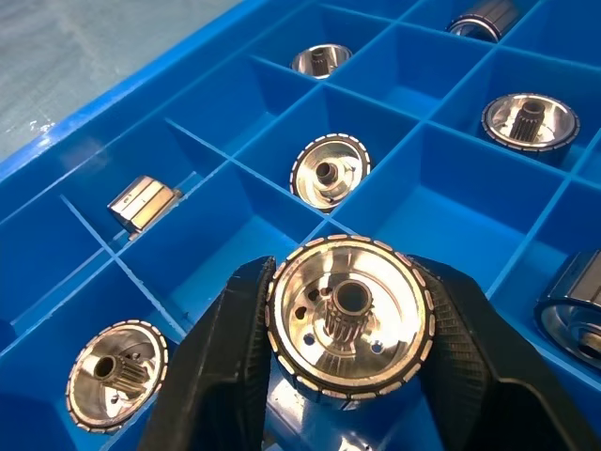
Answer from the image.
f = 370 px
<question>Need depth of the metal roller located at <375, 349> from the camera. Answer in m.</question>
<answer>0.079 metres</answer>
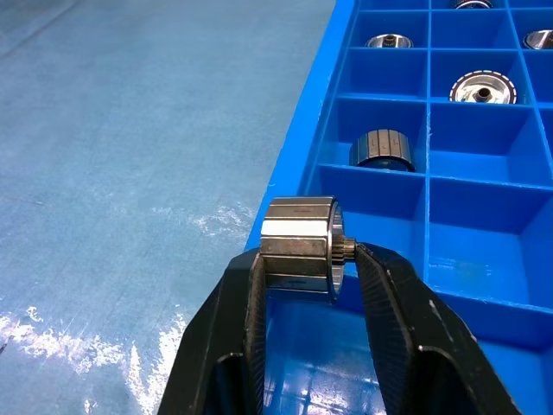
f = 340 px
<question>Need depth of point <101, 67> from the camera. Answer in m.</question>
<answer>0.346 metres</answer>
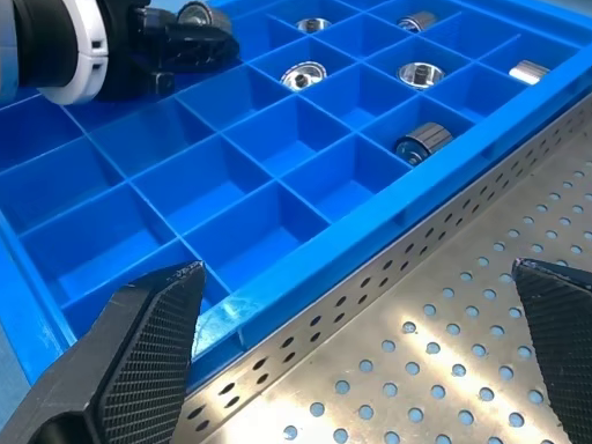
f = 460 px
<question>Need depth of the blue tray located at <234, 236> from the camera. Answer in m.</question>
<answer>0.236 metres</answer>
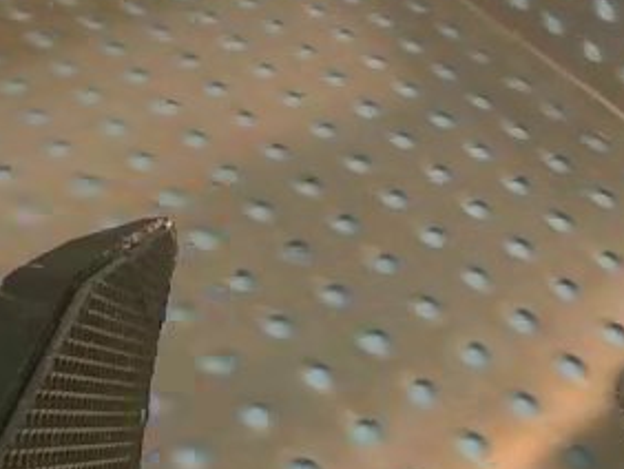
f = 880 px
<question>Need depth of point <547, 454> from the camera. Answer in m.</question>
<answer>0.180 metres</answer>
